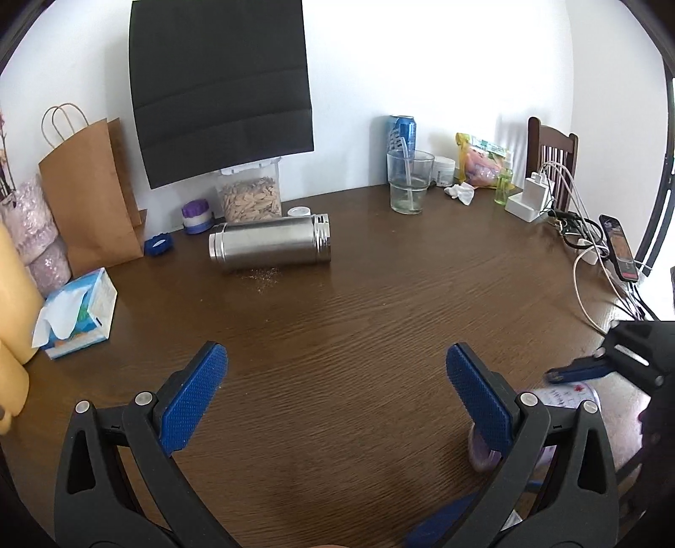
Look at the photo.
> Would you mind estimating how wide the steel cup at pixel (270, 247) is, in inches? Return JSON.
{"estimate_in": 2.4}
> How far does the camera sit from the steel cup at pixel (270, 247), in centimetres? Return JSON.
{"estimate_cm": 32.1}
